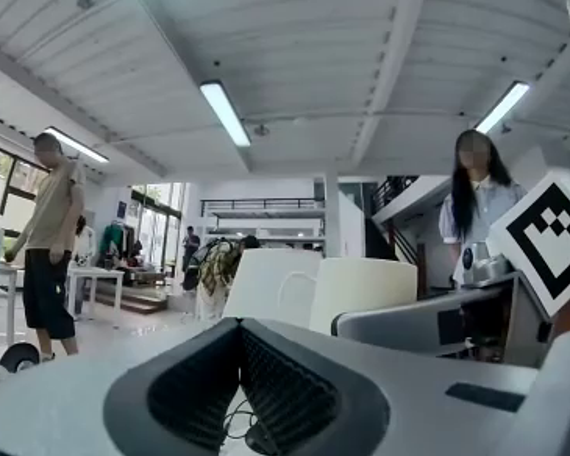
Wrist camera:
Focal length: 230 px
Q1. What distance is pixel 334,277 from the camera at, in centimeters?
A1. 19.0 cm

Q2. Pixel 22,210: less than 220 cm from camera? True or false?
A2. false

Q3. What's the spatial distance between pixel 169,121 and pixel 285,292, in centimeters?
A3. 338.9 cm

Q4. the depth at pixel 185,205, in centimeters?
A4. 499.7 cm

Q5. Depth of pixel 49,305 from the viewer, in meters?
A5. 1.141 m

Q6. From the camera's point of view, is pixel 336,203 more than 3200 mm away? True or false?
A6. true

